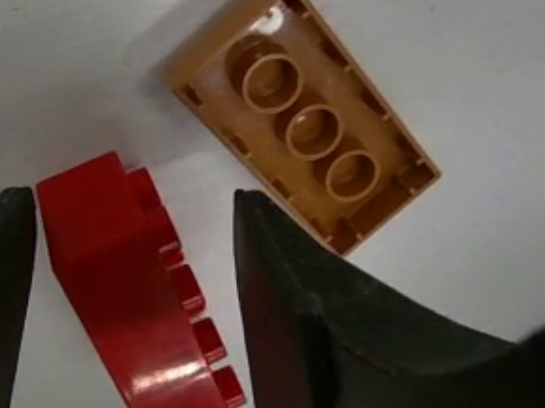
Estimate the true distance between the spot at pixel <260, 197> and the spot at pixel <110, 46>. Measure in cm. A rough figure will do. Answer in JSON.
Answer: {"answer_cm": 4}
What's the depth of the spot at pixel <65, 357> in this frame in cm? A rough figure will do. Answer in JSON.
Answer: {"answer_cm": 18}
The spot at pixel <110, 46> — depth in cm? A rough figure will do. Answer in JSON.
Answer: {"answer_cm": 15}
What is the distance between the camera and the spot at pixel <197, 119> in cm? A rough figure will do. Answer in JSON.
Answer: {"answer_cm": 16}
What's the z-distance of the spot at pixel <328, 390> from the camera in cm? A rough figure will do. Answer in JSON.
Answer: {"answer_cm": 7}
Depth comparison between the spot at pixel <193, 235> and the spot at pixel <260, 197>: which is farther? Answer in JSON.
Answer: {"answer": "spot at pixel <193, 235>"}
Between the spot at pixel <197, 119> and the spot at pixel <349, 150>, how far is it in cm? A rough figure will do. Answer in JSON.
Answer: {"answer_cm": 3}
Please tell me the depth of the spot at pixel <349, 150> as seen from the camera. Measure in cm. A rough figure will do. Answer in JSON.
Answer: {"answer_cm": 17}
